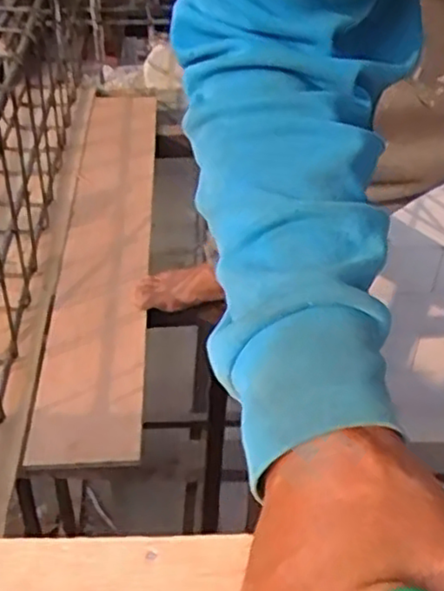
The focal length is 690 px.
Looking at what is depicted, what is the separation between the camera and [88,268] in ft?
4.038

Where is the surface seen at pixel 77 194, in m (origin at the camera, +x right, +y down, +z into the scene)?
(-0.291, -0.204, 1.395)

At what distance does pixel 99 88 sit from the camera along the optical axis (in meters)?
1.847

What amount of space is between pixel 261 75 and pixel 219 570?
0.245 metres

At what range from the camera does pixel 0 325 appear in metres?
1.094

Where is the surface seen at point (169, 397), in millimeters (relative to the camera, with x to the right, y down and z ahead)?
(-169, 328, 2256)

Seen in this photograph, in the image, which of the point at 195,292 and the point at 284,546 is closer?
the point at 284,546

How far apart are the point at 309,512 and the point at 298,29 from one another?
224 mm

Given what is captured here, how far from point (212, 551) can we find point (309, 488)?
0.517 ft

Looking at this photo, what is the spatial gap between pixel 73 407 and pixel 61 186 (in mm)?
570

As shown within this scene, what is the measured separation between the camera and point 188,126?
0.344 meters

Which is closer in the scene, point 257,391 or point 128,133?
point 257,391

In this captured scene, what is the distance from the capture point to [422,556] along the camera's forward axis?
0.195m

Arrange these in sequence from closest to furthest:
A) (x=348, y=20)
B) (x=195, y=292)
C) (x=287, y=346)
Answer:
(x=287, y=346), (x=348, y=20), (x=195, y=292)

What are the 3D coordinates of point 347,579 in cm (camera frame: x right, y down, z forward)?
(3.4, 7.7, 19.0)

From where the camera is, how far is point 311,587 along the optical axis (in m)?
0.191

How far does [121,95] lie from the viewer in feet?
5.942

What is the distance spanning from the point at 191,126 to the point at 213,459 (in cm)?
144.0

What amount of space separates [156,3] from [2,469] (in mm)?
1376

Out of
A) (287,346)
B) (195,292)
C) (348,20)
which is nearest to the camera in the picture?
(287,346)

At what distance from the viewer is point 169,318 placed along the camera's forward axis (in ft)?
3.990

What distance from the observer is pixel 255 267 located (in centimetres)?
28.2

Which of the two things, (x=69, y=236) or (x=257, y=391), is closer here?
(x=257, y=391)
